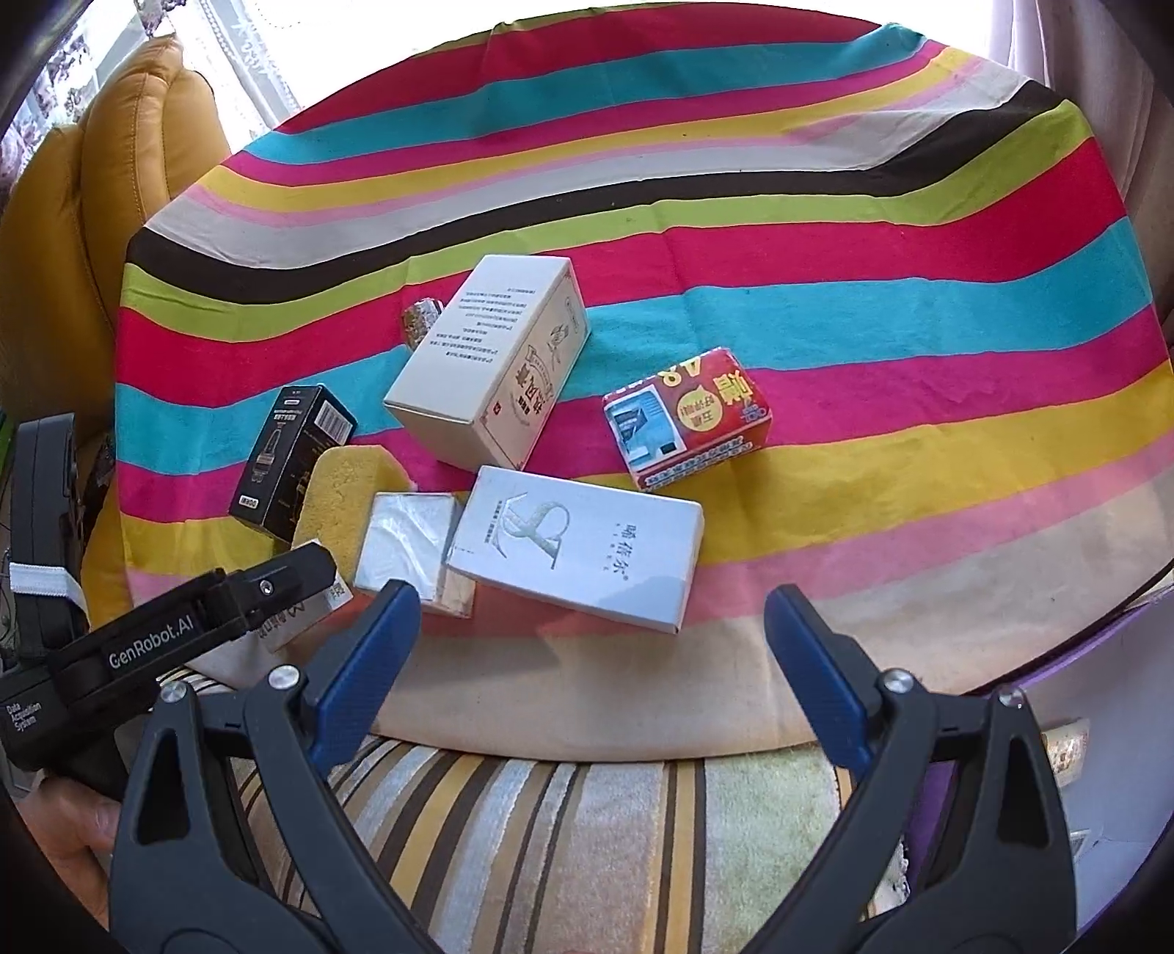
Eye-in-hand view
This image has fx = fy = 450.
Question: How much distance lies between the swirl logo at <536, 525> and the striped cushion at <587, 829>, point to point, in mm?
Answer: 107 millimeters

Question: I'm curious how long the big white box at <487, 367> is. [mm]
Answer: I'd guess 108 millimeters.

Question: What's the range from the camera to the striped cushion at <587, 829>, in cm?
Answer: Close to 10.8 centimeters.

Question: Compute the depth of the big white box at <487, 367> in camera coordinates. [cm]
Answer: I'd say 17.0 centimeters.

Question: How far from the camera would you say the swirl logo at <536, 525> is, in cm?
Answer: Maybe 15.3 centimeters.

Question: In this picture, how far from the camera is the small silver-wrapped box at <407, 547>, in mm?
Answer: 160 millimeters.

